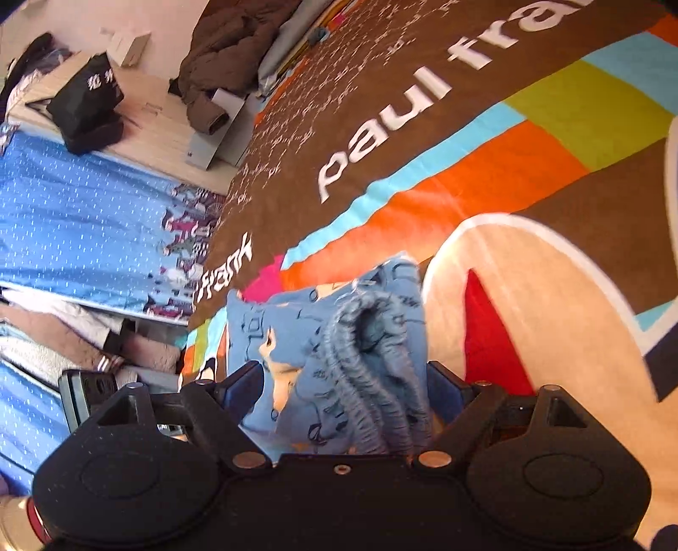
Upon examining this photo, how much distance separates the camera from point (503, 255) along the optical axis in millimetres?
132

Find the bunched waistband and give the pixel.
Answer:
(373, 339)

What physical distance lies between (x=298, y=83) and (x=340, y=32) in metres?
0.19

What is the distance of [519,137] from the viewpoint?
139 mm

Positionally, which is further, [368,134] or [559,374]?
[368,134]

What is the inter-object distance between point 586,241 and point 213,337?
0.48 m

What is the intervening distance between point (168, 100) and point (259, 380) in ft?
6.05

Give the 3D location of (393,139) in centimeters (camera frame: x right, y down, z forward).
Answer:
(4.1, -12.8, 24.1)

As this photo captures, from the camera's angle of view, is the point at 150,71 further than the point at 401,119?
Yes

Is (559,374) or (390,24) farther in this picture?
(390,24)

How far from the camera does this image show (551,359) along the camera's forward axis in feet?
0.33

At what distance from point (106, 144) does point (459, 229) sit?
1.52 metres

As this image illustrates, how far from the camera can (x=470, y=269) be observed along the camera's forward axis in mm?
146

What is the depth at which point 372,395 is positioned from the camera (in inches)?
4.77

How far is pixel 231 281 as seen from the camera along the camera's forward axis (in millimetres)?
496

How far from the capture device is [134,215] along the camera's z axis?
942 millimetres

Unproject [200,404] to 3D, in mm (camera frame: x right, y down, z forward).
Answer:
(-39, 31, 76)

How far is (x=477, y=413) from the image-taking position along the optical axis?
7.3 cm
